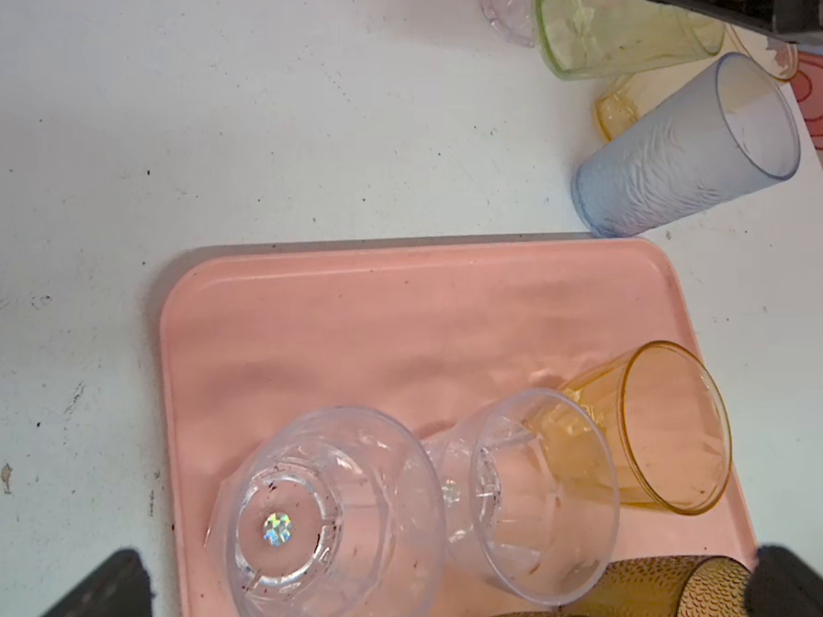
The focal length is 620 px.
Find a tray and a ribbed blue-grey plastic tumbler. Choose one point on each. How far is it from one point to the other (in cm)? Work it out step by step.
Tray: pixel (416, 332), depth ≈ 36.5 cm
Ribbed blue-grey plastic tumbler: pixel (715, 145), depth ≈ 37.1 cm
Offset in the image plane ≈ 20.7 cm
Depth offset = 37.1 − 36.5 = 0.6 cm
Straight-line distance = √(offset in the image plane² + depth offset²) = √(20.7² + 0.6²) = 20.7 cm
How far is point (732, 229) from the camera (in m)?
0.58
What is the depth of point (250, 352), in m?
0.31
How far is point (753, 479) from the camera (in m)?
0.48
